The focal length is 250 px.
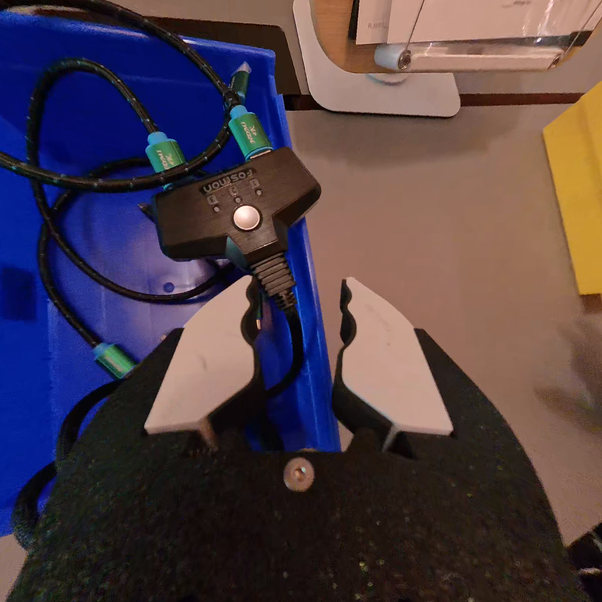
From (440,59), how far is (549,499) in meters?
0.487

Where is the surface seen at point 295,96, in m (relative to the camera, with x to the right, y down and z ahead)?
(-0.007, -0.247, 0.304)

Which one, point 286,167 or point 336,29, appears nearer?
point 286,167

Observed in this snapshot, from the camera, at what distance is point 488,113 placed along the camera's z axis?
1.240ft

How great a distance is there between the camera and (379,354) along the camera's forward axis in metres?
0.080

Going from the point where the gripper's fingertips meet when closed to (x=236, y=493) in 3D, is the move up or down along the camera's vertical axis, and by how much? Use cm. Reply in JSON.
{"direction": "down", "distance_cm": 4.6}

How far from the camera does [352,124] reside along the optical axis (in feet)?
1.039

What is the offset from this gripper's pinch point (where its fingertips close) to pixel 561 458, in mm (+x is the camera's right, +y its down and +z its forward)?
(328, 209, 174)

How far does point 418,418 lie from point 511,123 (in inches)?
20.93

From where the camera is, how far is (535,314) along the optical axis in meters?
0.342

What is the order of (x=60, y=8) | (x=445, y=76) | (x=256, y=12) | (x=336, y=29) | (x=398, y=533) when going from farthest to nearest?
(x=445, y=76) > (x=256, y=12) > (x=60, y=8) > (x=336, y=29) > (x=398, y=533)

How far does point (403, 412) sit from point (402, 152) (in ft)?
1.184

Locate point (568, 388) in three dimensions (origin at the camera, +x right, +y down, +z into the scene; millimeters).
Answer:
(356, 116, 337)

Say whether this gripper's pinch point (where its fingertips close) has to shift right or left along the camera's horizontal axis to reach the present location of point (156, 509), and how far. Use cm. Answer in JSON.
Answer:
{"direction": "left", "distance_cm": 2.5}

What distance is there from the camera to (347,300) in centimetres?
11.8

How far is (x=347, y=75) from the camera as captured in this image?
321mm

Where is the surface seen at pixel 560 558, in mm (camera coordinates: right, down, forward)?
(44, 43, 42)

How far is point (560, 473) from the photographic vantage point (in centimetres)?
31.4

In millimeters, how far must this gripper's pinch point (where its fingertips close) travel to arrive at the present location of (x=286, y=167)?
71

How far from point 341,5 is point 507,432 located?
27.2 centimetres

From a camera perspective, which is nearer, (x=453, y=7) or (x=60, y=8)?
(x=453, y=7)

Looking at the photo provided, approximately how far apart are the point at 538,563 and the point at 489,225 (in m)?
0.402

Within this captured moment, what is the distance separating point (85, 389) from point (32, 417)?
33mm

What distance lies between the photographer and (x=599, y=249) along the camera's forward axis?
339mm

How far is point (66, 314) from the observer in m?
0.201

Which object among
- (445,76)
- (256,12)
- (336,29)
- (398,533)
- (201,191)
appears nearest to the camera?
(398,533)

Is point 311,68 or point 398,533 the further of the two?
point 311,68
